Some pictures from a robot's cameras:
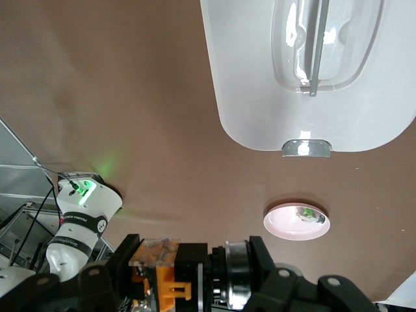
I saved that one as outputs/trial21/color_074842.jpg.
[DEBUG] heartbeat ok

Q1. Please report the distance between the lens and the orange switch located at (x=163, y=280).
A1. That's 0.124 metres.

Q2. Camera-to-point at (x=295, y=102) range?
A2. Depth: 0.306 metres.

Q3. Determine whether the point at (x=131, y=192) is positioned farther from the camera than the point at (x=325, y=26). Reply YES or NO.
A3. YES

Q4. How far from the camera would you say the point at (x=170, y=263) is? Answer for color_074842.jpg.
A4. Around 0.127 metres.

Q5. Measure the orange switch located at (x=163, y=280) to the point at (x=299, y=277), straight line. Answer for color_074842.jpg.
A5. Close to 0.065 metres.

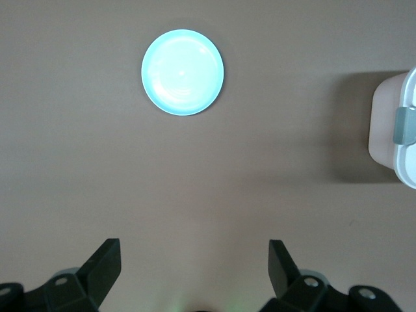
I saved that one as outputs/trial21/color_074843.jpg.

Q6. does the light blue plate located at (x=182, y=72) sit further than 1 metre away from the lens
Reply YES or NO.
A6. NO

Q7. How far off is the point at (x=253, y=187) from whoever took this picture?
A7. About 0.624 metres from the camera.

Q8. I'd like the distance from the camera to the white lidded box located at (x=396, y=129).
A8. Roughly 0.440 metres.

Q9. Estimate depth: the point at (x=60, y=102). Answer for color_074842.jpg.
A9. Approximately 0.584 metres.

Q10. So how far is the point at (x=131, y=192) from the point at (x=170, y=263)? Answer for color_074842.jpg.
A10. Around 0.719 metres, point to point.

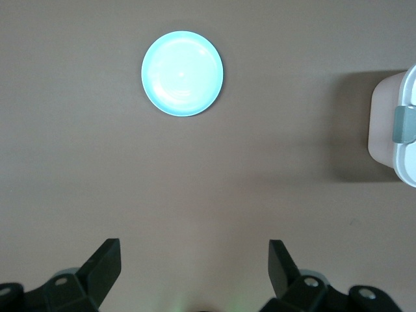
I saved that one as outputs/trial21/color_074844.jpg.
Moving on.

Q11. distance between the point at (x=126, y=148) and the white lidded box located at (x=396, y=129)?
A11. About 0.567 metres, straight-line.

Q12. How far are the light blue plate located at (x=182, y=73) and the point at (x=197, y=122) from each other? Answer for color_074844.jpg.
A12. I'd say 0.116 metres.

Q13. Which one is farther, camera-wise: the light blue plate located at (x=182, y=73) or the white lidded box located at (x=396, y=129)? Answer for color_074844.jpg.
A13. The light blue plate is the more distant one.

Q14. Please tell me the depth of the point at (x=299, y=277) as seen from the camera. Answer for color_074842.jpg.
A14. It's roughly 0.116 metres from the lens.

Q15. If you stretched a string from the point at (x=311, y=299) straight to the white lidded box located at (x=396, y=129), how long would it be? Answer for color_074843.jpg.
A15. It's about 0.464 metres.

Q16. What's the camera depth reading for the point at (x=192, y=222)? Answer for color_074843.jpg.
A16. Its depth is about 0.648 metres.

